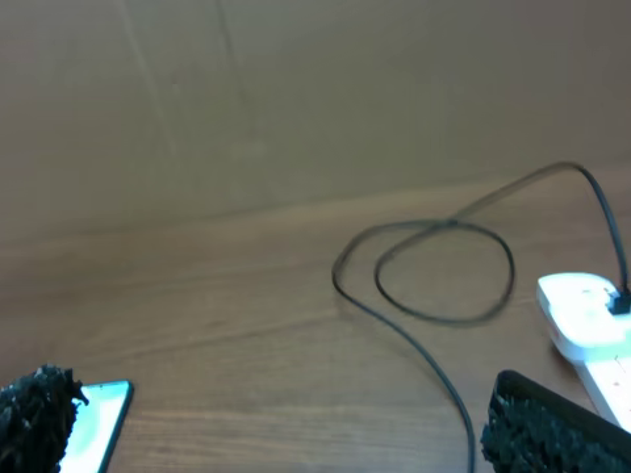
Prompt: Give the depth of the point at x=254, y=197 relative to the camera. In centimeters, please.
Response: 71.5 cm, roughly.

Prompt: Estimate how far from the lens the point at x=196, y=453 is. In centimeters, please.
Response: The camera is 38.6 cm from the point at x=196, y=453.

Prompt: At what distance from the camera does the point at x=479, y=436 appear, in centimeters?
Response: It's roughly 35.6 cm from the lens.

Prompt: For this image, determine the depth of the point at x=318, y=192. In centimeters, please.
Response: The camera is 70.1 cm from the point at x=318, y=192.

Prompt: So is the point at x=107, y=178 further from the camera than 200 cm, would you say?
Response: No.

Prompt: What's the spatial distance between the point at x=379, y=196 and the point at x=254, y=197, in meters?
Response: roughly 0.206 m

